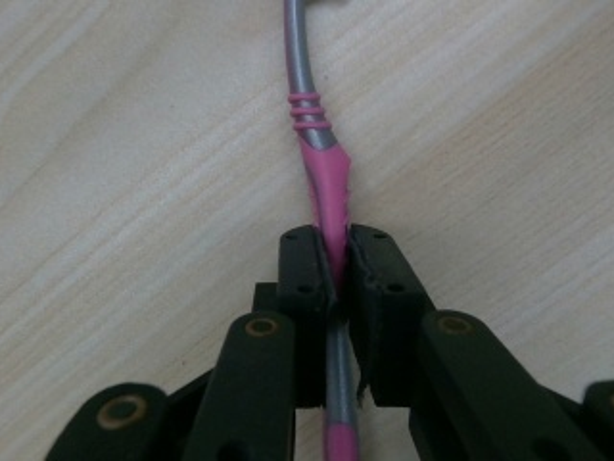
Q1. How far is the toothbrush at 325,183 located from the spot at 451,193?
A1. Around 3.9 centimeters, point to point.

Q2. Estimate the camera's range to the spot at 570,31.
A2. Depth: 10.5 centimeters.

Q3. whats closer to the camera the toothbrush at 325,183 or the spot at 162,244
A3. The toothbrush at 325,183 is nearer the lens.

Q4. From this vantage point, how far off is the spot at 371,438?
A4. 11.3 centimeters, roughly.

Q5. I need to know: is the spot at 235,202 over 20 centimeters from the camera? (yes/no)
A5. no

